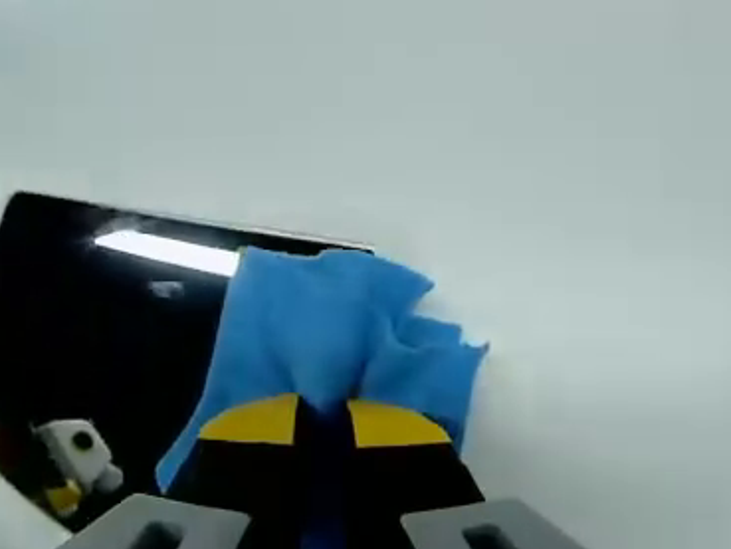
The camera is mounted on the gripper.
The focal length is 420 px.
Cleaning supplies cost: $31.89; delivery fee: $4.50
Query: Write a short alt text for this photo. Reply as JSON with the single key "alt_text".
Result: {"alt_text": "A gripper with black and yellow fingers at a blue cloth, beside a glossy black surface on a white background"}
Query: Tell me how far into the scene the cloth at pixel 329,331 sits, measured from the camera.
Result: around 4.5 in
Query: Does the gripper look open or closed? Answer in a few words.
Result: Nearly closed, with a small gap
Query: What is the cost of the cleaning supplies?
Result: $31.89
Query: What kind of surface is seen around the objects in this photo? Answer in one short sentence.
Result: It is a plain, pale white surface with a glossy black panel on it.
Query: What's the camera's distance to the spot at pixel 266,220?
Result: around 6.3 in
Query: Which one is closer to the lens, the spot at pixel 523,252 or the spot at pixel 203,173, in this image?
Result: the spot at pixel 523,252
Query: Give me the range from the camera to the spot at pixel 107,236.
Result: around 6.3 in
